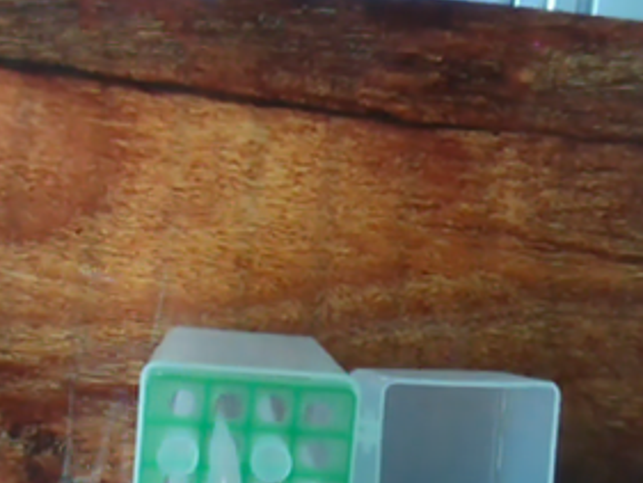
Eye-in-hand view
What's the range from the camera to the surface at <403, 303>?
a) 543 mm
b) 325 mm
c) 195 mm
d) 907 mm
a
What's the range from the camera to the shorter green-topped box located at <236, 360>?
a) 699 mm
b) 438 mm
b
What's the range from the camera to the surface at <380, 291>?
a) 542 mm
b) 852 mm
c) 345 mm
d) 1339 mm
a
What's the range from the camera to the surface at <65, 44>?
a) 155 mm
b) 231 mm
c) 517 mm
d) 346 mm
c
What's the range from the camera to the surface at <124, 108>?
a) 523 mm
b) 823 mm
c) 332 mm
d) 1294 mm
a
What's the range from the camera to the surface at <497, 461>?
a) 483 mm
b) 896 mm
a
